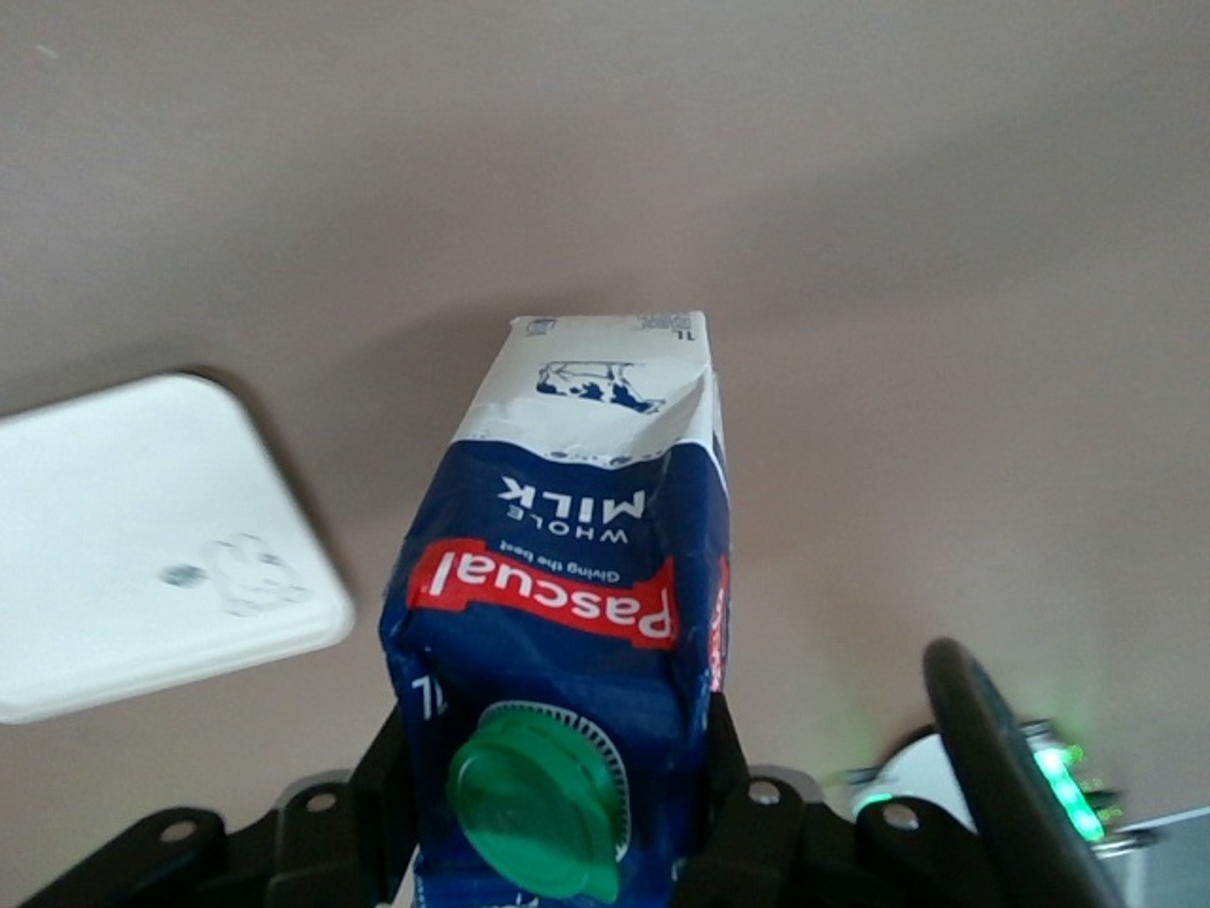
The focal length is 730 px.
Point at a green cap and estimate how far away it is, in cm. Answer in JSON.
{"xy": [534, 797], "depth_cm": 11.6}
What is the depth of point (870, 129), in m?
0.396
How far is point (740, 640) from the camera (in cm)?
57.3
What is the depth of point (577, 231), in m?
0.413
